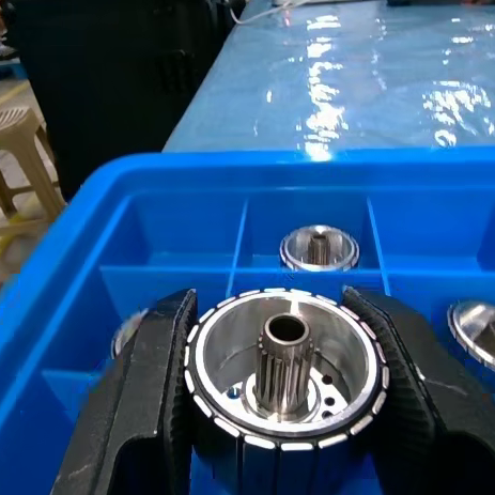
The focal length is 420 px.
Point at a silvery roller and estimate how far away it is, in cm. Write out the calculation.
Pixel: (284, 395)
Opposite edges: (192, 399), (385, 399)
Span in the image = 385 − 192 = 193 px
True span ≈ 3.2 cm
Depth = focal length × true span ÷ span in the image = 420 × 3.2 ÷ 193 = 7.0 cm
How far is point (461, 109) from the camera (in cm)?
34.7
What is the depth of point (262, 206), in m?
0.195
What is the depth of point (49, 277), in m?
0.145
